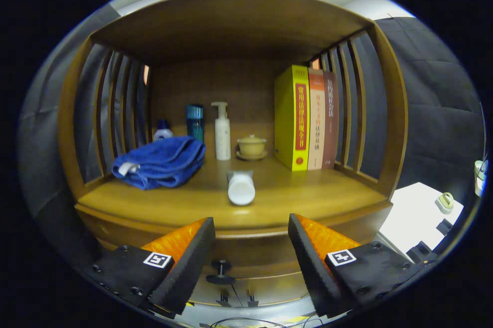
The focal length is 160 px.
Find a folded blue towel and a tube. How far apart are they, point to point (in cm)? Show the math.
Folded blue towel: pixel (159, 161), depth ≈ 26.1 cm
Tube: pixel (241, 188), depth ≈ 21.1 cm
Offset in the image plane ≈ 15.7 cm
Depth offset = 26.1 - 21.1 = 5.0 cm
Straight-line distance = √(offset in the image plane² + depth offset²) = √(15.7² + 5.0²) = 16.5 cm
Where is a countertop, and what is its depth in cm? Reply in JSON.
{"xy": [307, 196], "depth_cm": 23.6}
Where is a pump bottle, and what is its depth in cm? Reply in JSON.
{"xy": [222, 131], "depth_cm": 44.5}
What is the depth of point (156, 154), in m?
0.276
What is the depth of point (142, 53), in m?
0.278
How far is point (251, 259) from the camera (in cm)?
15.8
